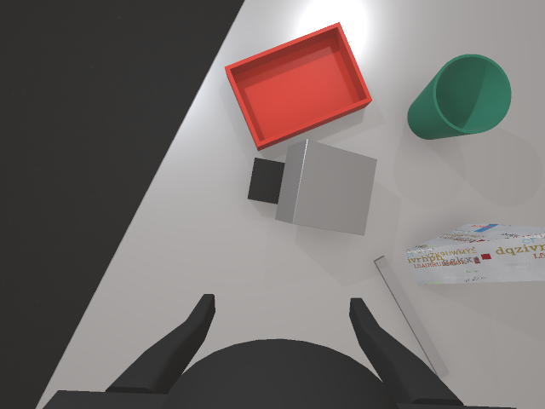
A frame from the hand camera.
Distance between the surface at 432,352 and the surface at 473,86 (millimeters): 329
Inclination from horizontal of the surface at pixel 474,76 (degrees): 81
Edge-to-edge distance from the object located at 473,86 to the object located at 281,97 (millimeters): 52
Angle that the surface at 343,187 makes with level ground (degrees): 19
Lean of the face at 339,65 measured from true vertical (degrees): 89
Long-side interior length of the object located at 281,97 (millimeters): 142
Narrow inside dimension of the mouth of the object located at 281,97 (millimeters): 95
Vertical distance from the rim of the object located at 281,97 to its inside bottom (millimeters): 21
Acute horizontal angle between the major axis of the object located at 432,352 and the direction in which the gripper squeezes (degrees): 60
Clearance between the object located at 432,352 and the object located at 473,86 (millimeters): 159
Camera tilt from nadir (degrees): 2
